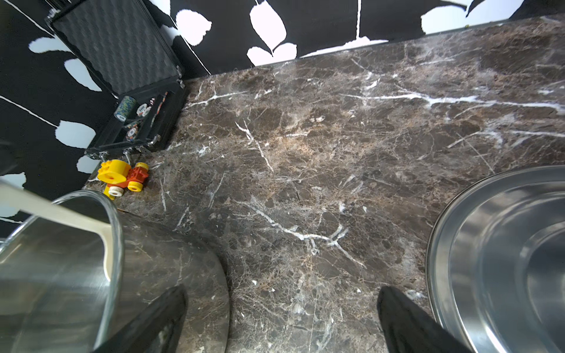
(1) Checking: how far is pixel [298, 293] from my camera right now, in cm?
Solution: 25.6 centimetres.
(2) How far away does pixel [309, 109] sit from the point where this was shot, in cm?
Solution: 38.5 centimetres.
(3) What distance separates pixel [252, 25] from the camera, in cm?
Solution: 46.6 centimetres.
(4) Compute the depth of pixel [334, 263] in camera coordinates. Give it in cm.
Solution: 25.7 centimetres.
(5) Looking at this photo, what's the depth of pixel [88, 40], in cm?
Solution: 53.4 centimetres.
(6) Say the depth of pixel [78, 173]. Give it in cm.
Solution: 59.1 centimetres.
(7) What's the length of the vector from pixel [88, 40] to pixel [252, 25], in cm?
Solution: 45.8 centimetres.
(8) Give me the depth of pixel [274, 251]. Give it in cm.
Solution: 29.0 centimetres.
